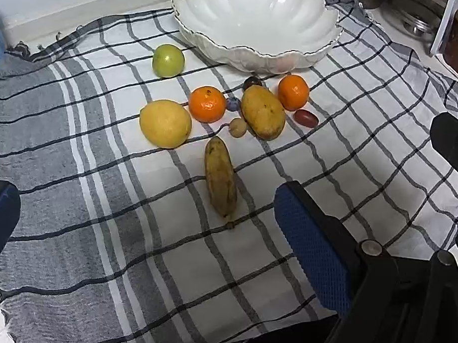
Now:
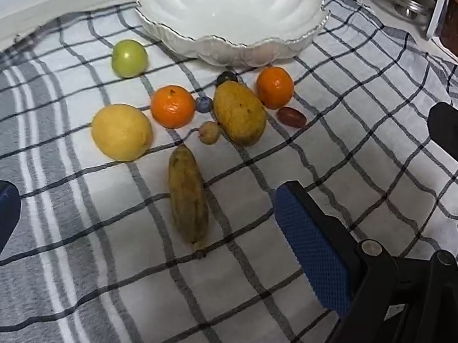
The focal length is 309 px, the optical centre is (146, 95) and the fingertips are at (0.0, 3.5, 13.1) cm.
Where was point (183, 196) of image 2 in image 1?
[218, 178]
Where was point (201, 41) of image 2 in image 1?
[233, 50]
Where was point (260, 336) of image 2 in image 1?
[278, 295]
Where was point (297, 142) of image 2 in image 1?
[310, 140]
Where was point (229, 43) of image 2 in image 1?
[257, 53]
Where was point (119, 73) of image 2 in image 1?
[159, 73]
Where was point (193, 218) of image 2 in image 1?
[226, 195]
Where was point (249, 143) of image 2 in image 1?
[270, 138]
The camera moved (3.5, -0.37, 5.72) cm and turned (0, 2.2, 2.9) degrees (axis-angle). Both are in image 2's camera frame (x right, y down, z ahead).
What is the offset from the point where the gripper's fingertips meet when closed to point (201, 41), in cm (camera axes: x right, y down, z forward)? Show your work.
Match in image 1: (233, 50)
Lens distortion: too large to triangulate
Depth by eye: about 33.4 cm
Right of the camera = (x - centre x) * depth / focal length = (201 - 146) * 33.4 / 309 = 5.9 cm
Down from the camera = (y - centre y) * depth / focal length = (41 - 95) * 33.4 / 309 = -5.8 cm
Offset = (right, down, depth) - fingertips = (5.9, -5.8, 33.4) - (0.0, 3.5, 13.1) = (5.9, -9.3, 20.3) cm
Between the fingers? no
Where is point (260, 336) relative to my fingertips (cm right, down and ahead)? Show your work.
Match in image 1: (278, 295)
Lens distortion: too large to triangulate
Depth by eye: about 16.8 cm
Right of the camera: about 8.6 cm
Down from the camera: about 18.3 cm
Offset = (right, down, depth) - fingertips = (8.6, 18.3, 16.8) - (0.0, 3.5, 13.1) = (8.6, 14.8, 3.7) cm
Between the fingers? no
